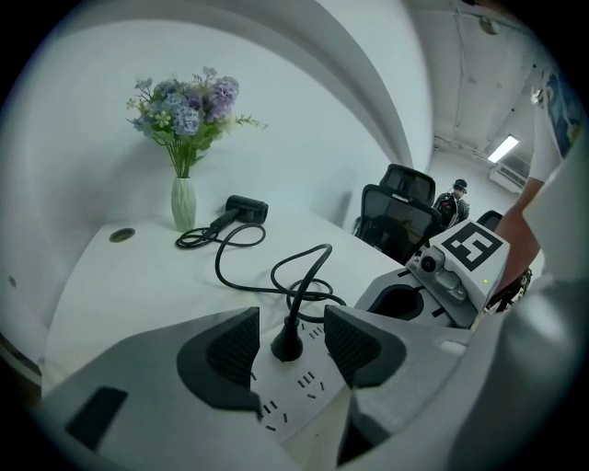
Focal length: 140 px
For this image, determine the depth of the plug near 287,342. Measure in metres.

0.100 metres

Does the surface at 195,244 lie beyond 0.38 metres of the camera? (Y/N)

N

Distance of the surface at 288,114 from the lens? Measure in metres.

0.427 metres

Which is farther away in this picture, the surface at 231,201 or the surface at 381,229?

The surface at 381,229

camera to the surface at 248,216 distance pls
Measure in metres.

0.405 metres

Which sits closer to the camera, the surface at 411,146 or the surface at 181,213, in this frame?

The surface at 181,213

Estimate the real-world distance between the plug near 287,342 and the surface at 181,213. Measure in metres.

0.331 metres

